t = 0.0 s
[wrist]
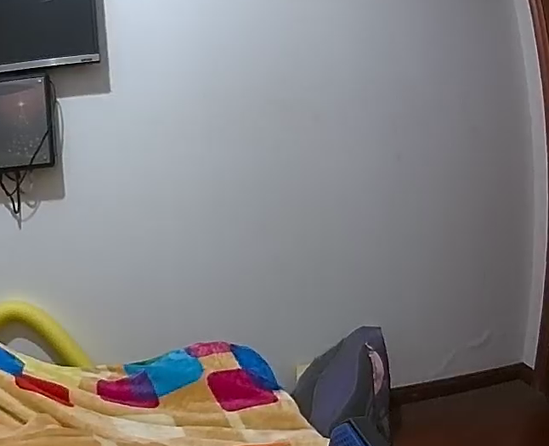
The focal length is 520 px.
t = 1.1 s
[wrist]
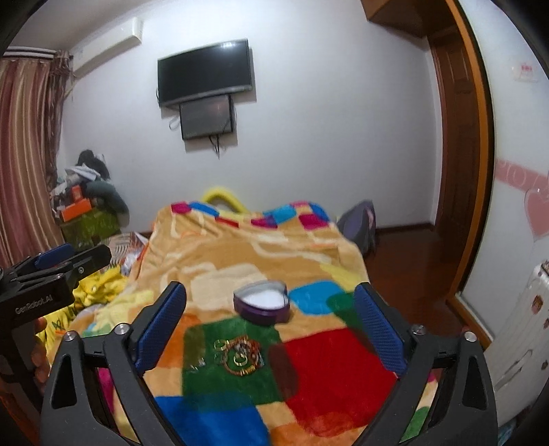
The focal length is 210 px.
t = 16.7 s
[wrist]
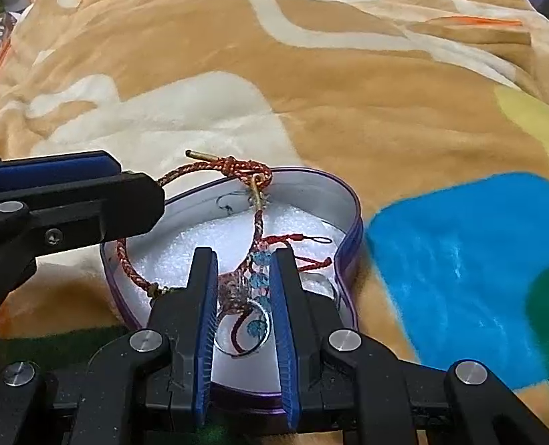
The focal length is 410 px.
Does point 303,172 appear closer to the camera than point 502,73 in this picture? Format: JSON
{"result": true}

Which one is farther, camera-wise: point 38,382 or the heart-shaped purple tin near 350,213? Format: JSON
{"result": "heart-shaped purple tin near 350,213"}

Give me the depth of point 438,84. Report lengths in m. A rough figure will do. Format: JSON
{"result_m": 0.2}

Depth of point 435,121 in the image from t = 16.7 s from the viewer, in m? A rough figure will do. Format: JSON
{"result_m": 0.2}

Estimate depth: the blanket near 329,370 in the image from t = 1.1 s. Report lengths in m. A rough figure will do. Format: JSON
{"result_m": 0.2}

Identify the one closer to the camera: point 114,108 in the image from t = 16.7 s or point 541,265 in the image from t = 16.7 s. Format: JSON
{"result": "point 541,265 in the image from t = 16.7 s"}

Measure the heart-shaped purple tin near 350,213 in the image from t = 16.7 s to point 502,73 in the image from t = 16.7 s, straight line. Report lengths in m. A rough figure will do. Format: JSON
{"result_m": 0.2}

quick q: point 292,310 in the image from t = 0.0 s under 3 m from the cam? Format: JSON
{"result": true}

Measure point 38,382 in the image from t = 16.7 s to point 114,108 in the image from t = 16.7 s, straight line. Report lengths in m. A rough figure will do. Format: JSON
{"result_m": 0.2}

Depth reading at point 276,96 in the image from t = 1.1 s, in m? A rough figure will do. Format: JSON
{"result_m": 1.3}

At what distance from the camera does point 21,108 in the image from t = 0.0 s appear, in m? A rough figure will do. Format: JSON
{"result_m": 1.4}

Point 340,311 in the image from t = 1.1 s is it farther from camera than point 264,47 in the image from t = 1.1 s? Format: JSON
{"result": false}

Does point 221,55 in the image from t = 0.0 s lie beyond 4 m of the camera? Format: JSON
{"result": false}

